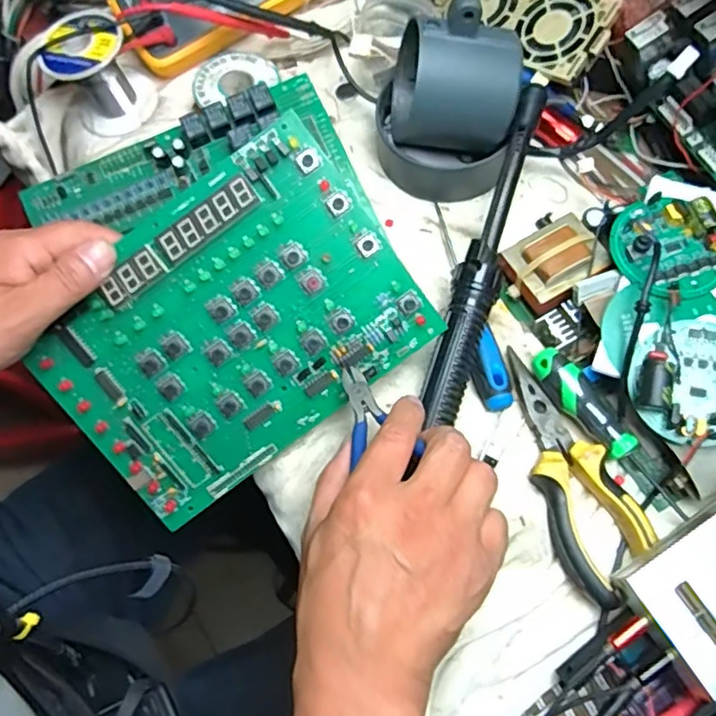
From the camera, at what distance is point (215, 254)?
14.20 inches

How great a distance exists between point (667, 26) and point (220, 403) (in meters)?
0.385

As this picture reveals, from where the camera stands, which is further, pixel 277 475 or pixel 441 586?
pixel 277 475

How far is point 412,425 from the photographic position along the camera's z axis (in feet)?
1.076

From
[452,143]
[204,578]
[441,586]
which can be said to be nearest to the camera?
[441,586]

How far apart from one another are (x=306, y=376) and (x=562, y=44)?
0.303m

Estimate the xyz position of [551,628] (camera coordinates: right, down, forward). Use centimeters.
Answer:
(11.0, 15.4, 34.5)

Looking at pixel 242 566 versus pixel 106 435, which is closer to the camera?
pixel 106 435

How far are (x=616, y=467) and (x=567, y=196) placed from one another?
20.1 cm

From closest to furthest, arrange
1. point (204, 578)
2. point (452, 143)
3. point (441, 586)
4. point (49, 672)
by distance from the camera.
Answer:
1. point (441, 586)
2. point (49, 672)
3. point (452, 143)
4. point (204, 578)

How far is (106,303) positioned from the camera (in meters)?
0.360

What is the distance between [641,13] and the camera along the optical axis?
41.7 centimetres

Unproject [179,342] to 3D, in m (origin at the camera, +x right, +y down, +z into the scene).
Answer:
(-0.108, -0.009, 0.365)

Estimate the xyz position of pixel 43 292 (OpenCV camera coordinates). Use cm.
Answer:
(-16.8, -3.5, 32.3)

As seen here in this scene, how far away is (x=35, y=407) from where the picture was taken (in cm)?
90.1

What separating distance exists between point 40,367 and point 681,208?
400 millimetres

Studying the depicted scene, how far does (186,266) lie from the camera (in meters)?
0.361

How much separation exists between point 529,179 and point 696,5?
5.82 inches

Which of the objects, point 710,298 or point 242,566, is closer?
point 710,298

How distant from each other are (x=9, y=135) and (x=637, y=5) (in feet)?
1.592

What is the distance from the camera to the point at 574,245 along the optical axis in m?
0.393

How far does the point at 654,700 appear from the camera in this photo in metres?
0.327

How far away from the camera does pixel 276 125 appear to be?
0.350 metres
